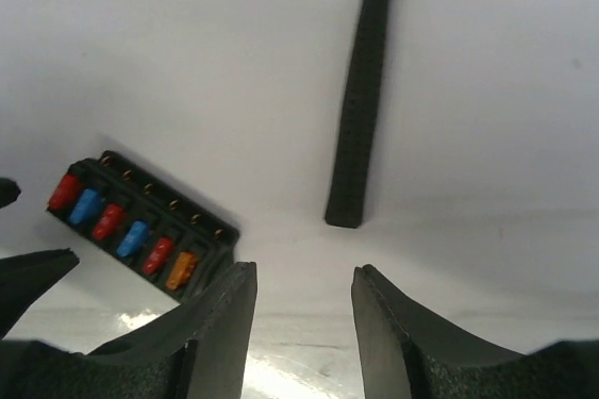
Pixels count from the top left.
- Quick one: is the black perforated hammer handle at pixel (364, 81) leftward of the tool tip?
- no
- Quick one: is the small orange fuse at pixel (186, 261) leftward of the tool tip?
- yes
- Measured only along the gripper's pointing direction, how far away from the fingertips is the small orange fuse at pixel (186, 261)? I need it in inches. Answer in a sentence.
- The axial distance from the jaws to the small orange fuse at pixel (186, 261) is 1.7 inches.
- Quick check: fingertips to the black perforated hammer handle at pixel (364, 81), along the approach axis, how far? I need it in inches. Answer in a sentence.
- Along where the gripper points, the separation between its tips and the black perforated hammer handle at pixel (364, 81) is 4.2 inches.
